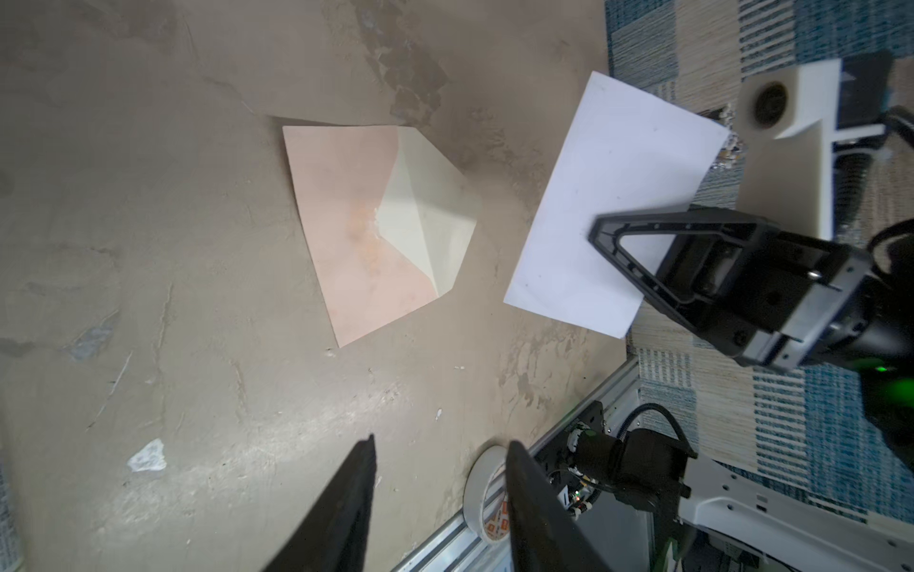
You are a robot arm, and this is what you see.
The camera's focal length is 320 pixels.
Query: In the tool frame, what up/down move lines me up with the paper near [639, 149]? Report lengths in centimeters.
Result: Move the gripper 6.7cm up.
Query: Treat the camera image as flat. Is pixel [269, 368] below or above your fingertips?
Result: Pixel [269, 368] appears above the fingertips in the camera image.
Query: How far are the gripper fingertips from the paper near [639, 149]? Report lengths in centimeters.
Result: 17.9cm from the fingertips.
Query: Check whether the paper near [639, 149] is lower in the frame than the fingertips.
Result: No.
